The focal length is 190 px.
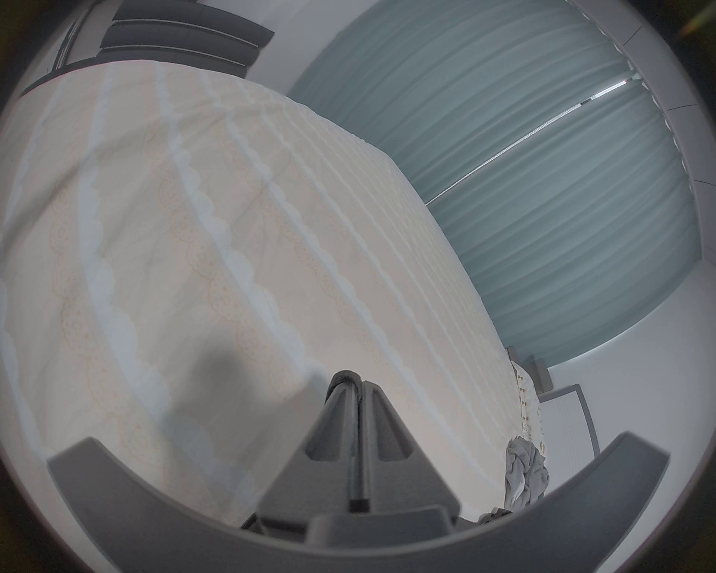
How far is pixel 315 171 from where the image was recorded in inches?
9.42

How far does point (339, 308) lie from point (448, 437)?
8.43 inches

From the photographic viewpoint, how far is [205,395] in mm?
69

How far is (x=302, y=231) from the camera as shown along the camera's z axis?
0.550ft

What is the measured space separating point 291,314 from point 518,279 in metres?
1.508

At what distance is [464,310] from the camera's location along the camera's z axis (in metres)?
0.502

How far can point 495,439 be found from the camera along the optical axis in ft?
1.014

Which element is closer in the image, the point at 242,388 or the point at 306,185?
the point at 242,388

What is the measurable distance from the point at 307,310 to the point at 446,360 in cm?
23.9

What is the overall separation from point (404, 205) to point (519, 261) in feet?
3.530

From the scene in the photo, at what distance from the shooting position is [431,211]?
1.213m

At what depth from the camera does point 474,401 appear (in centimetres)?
29.3

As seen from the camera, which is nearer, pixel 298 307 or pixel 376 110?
pixel 298 307

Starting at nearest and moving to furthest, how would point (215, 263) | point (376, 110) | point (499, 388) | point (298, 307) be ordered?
point (215, 263), point (298, 307), point (499, 388), point (376, 110)

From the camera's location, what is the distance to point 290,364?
10.9 centimetres

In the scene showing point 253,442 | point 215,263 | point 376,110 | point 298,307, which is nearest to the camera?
point 253,442

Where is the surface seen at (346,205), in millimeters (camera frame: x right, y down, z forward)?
(-15, -111, 255)

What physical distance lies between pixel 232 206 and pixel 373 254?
166 mm

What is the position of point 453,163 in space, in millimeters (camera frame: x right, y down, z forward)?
(611, -781, 1023)

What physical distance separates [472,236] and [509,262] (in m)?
0.312

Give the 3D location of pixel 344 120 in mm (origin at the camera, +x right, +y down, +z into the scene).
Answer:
(-99, -1273, 1201)

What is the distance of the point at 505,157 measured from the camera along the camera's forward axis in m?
0.858

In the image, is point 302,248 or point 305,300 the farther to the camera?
point 302,248
